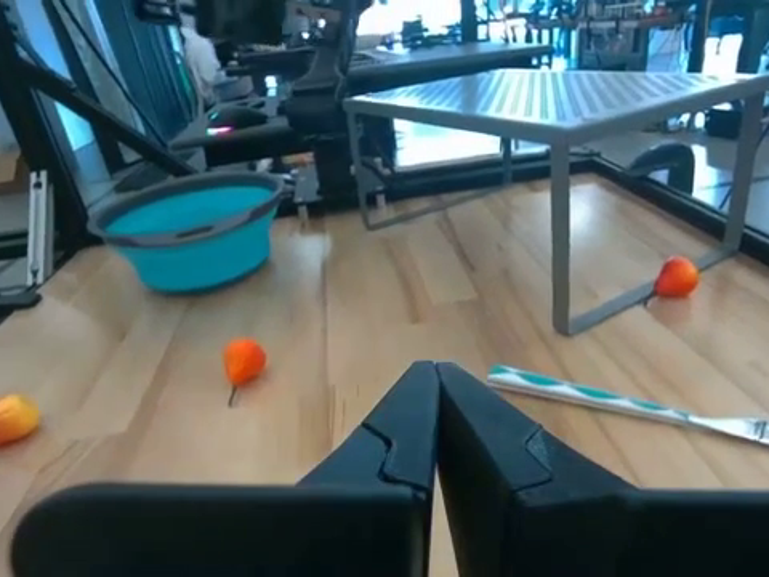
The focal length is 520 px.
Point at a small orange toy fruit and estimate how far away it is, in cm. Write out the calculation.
Pixel: (676, 281)
Opposite edges: (676, 257), (676, 297)
Apparent size = 297 − 257 = 40 px
Real size ≈ 3.2 cm
Distance from the camera = focal length × real size ÷ apparent size = 520 × 3.2 ÷ 40 = 41.6 cm
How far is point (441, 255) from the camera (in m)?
0.550
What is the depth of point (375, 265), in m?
0.548
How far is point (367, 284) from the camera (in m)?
0.508
